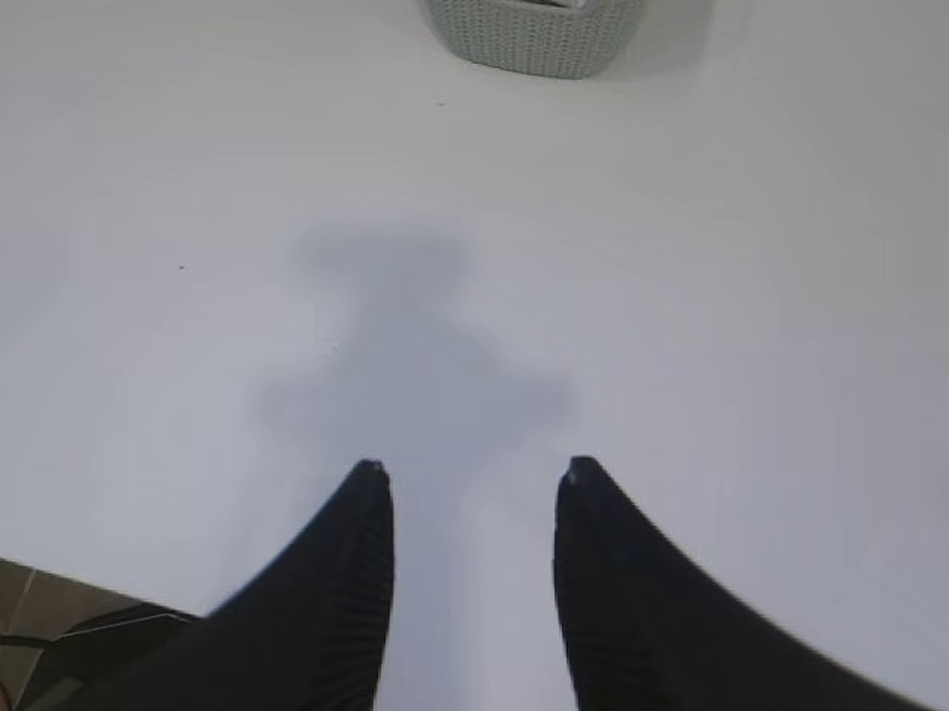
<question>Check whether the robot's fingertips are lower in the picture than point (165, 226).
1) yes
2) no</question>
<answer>1)</answer>
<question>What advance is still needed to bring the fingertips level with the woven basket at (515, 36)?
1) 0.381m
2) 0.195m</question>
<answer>1)</answer>
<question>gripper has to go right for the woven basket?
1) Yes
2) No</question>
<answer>1)</answer>
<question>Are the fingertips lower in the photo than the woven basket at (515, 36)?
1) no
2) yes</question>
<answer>2)</answer>
